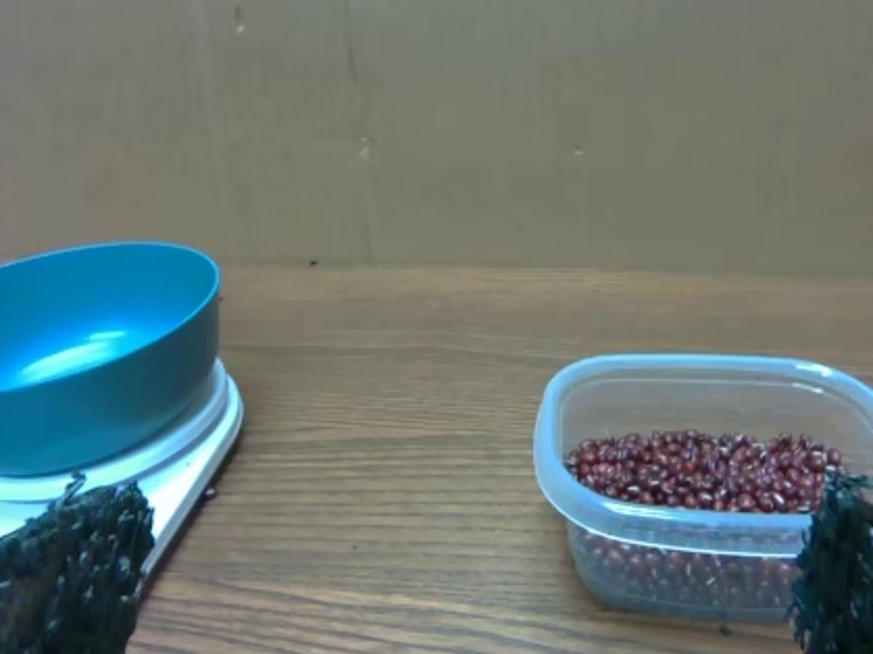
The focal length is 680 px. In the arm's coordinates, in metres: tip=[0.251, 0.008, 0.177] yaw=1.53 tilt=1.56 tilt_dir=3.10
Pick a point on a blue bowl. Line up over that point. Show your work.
Blue bowl: pixel (46, 350)
Where the gripper would land: below the picture
Gap right in the picture ≈ -0.274 m
Gap up in the picture ≈ 0.282 m
Picture right, in the arm's axes = (cos(yaw), sin(yaw)) = (cos(1.53), sin(1.53)) = (0.041, 0.999)
Picture up, in the arm's axes = (-sin(yaw), cos(yaw)) = (-0.999, 0.041)
Move = gap right * picture right + gap up * picture up = -0.274 * (0.041, 0.999) + 0.282 * (-0.999, 0.041) = (-0.293, -0.262) m
Target = tip + move = (0.251, 0.008) + (-0.293, -0.262) = (-0.042, -0.254) m
Distance to move = sqrt((-0.293)^2 + (-0.262)^2) = 0.393 m
Lined up before moving (within 0.02 m)? 0.393 >= 0.02, so no
